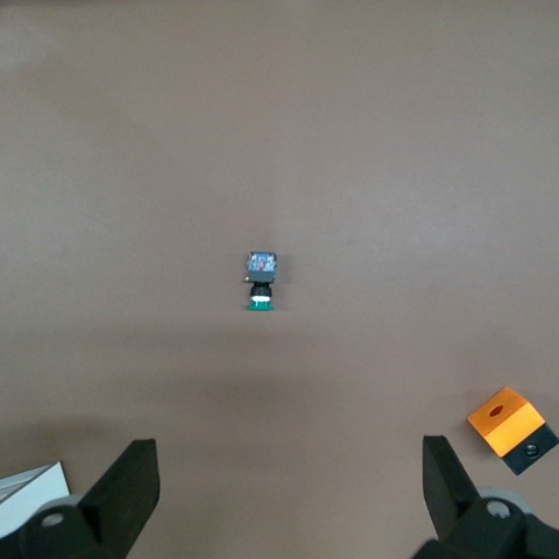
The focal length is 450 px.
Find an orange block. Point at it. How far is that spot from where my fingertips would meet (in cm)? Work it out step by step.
Where the fingertips would meet: pixel (291, 445), depth ~ 16.4 cm
Orange block: pixel (508, 418), depth ~ 55.6 cm
Forward = object depth - fingertip depth = 55.6 - 16.4 = 39.2 cm
Right of the fingertips ~ 24.4 cm
Down from the fingertips ~ 11.1 cm
Distance = sqrt(forward**2 + right**2 + down**2) = sqrt(39.2**2 + 24.4**2 + 11.1**2) = 47.5 cm
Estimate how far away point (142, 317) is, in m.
0.640
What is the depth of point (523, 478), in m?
0.631
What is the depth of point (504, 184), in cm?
61.5
